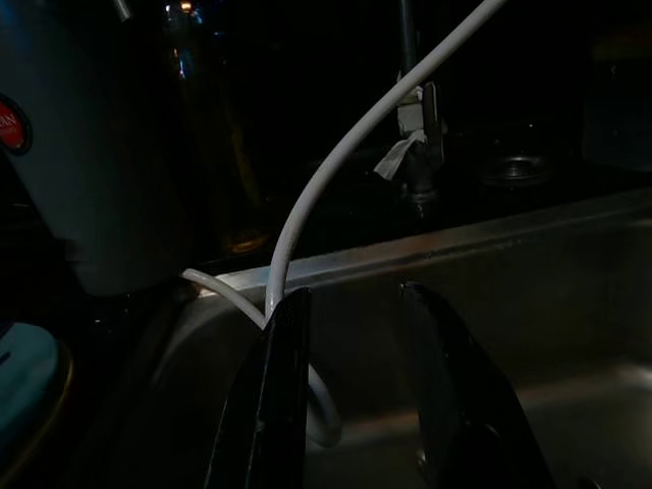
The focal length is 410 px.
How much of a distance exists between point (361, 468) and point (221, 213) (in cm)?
30.2

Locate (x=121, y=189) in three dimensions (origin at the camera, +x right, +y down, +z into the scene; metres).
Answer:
(-0.169, -0.038, 0.345)

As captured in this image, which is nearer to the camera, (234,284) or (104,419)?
(104,419)

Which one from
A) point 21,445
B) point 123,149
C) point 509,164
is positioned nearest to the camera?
point 21,445

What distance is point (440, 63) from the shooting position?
0.951 ft

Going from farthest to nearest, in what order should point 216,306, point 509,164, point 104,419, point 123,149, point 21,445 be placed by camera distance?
point 509,164 > point 216,306 > point 123,149 > point 104,419 > point 21,445

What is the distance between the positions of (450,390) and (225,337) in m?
0.340

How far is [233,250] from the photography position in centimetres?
43.1

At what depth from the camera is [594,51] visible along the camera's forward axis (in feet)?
1.391

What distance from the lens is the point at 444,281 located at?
0.407 m

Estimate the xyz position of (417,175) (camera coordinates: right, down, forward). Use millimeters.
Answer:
(97, -62, 428)

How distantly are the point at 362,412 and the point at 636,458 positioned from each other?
263 mm

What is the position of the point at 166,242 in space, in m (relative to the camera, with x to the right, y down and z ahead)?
(-0.147, 0.007, 0.385)

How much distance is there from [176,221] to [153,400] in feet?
0.535

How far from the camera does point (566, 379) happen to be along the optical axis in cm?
44.2

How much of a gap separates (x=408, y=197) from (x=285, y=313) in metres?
0.380

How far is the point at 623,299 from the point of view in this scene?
420mm

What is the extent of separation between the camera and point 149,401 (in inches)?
11.75

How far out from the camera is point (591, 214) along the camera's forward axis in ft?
1.315

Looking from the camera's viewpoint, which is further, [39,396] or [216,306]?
[216,306]

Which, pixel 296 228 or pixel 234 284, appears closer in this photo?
pixel 296 228

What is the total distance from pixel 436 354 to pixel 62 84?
336 mm

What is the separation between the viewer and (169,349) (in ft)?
1.138
